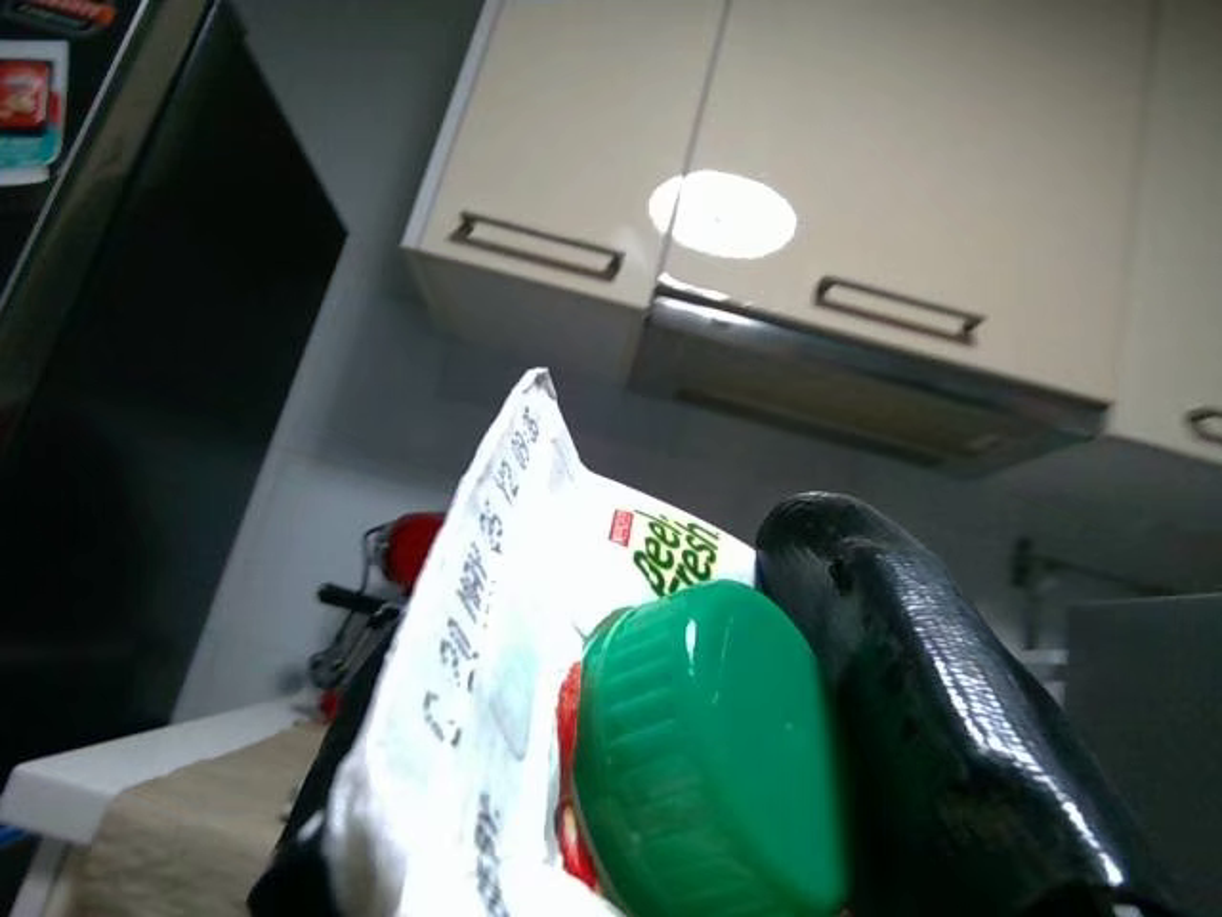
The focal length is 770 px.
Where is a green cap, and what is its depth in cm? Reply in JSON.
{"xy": [701, 759], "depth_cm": 6.1}
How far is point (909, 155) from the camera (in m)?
0.93
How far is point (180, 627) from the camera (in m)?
0.91
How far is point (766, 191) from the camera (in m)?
0.91
